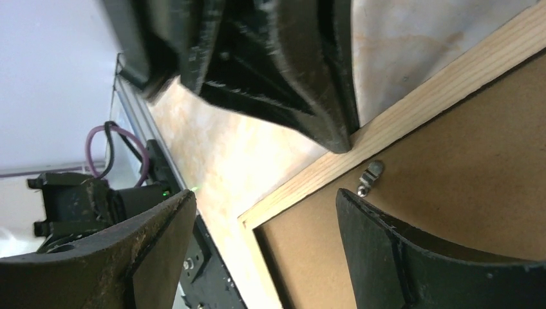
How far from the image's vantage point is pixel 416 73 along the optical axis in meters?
0.14

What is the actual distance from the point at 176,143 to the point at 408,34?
0.29m

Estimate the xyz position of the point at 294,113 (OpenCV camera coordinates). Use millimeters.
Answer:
(9, -19, 121)

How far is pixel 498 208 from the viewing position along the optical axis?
0.359ft

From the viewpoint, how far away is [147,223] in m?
0.10

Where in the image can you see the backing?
(463, 167)

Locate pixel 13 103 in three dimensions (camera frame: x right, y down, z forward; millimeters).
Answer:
(-439, -90, 465)

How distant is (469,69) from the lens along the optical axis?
0.10 metres

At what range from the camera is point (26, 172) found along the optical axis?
56.2 cm

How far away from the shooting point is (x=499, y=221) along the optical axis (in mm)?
110

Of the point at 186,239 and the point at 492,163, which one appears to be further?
the point at 186,239

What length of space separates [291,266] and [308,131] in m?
0.12

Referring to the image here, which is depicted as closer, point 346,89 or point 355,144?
point 346,89

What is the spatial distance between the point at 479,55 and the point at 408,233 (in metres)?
0.07

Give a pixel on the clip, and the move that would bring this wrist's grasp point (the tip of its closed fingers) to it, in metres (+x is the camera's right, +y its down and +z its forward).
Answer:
(368, 177), offset (0.055, -0.009, -0.001)

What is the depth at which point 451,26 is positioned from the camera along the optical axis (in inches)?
4.87

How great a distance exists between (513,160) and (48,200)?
1.111 ft

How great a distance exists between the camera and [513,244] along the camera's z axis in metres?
0.11

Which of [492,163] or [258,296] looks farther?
[258,296]
